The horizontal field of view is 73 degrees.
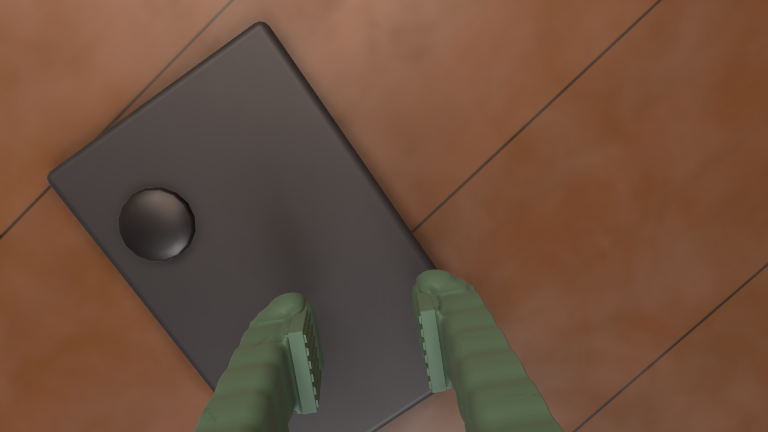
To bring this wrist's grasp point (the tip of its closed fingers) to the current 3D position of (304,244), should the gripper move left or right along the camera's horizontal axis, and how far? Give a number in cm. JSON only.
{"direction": "left", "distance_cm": 3.1}

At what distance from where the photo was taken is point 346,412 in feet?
0.874

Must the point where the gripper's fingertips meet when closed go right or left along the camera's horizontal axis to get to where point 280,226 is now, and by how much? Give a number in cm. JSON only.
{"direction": "left", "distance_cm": 4.3}

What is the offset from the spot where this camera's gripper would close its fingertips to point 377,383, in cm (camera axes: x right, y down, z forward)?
(0.4, 3.5, 3.6)

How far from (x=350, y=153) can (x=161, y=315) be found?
0.123m

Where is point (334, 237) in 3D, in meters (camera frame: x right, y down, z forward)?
(-0.024, 0.010, 0.254)

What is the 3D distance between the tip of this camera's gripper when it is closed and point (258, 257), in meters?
0.067

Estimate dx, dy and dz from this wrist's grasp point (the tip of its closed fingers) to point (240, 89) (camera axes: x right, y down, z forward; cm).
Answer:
(-6.0, -10.9, 1.5)

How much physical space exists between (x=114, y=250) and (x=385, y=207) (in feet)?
0.434

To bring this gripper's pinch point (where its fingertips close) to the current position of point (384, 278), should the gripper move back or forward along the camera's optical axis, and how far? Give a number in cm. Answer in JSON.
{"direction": "forward", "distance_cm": 2.9}

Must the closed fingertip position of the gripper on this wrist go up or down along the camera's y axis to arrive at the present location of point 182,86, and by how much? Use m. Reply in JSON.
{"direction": "up", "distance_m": 0.110}

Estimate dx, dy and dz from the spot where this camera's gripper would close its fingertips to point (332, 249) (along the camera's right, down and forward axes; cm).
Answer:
(-1.8, -3.4, 2.6)

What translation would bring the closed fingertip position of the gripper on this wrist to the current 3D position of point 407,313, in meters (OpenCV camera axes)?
(0.019, -0.001, 0.032)

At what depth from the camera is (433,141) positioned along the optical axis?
0.847 ft

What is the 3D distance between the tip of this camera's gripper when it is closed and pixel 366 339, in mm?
35

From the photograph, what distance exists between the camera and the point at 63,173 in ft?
0.809

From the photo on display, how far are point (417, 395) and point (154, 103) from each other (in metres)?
0.191

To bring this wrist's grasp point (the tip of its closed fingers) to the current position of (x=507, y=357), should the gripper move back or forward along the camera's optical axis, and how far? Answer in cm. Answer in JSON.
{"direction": "back", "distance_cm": 8.1}

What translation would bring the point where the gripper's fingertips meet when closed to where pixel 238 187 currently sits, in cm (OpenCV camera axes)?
(-6.2, -6.4, 2.1)

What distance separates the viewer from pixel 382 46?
0.251m
